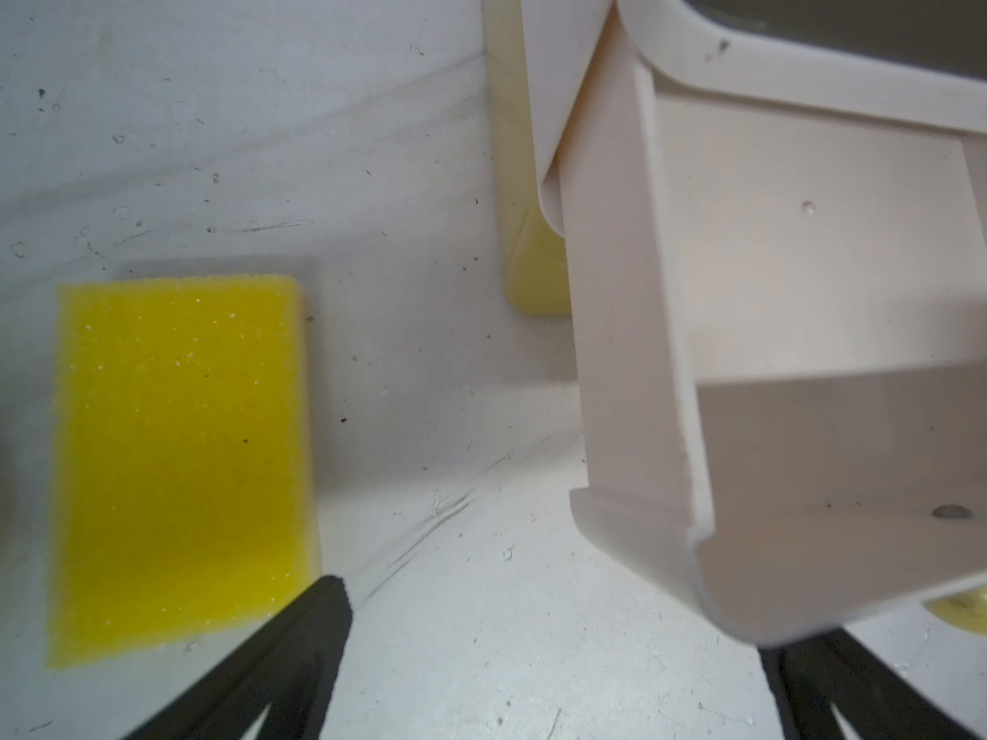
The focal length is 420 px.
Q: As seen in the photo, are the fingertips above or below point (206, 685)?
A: above
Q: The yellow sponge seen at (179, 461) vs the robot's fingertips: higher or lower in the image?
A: higher
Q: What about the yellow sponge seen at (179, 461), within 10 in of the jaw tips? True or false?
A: true
